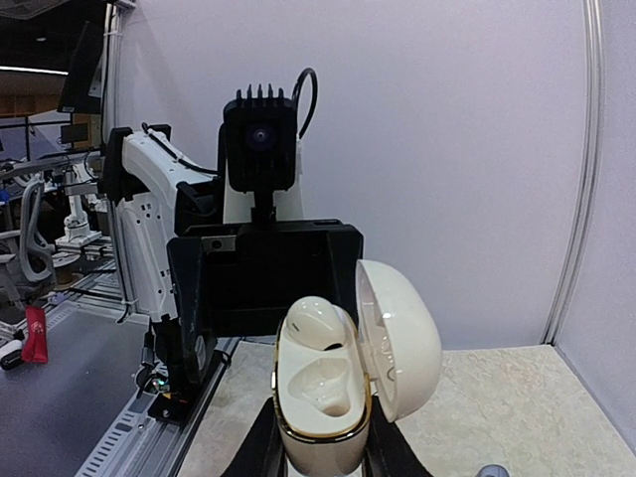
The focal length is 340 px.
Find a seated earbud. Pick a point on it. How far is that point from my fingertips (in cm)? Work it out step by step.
Where the fingertips would meet: pixel (323, 411), depth ~ 9.3 cm
Seated earbud: pixel (314, 325), depth ~ 8.4 cm
Forward = object depth - fingertip depth = 8.4 - 9.3 = -0.9 cm
Right of the fingertips ~ -0.2 cm
Down from the fingertips ~ -3.0 cm
Straight-line distance = sqrt(forward**2 + right**2 + down**2) = sqrt((-0.9)**2 + (-0.2)**2 + (-3.0)**2) = 3.1 cm
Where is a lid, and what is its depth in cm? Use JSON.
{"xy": [398, 332], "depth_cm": 6.9}
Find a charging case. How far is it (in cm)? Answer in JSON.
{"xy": [321, 387], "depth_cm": 7.4}
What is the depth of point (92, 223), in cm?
111.9
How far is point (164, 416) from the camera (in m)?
0.437
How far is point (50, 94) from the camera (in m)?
3.188
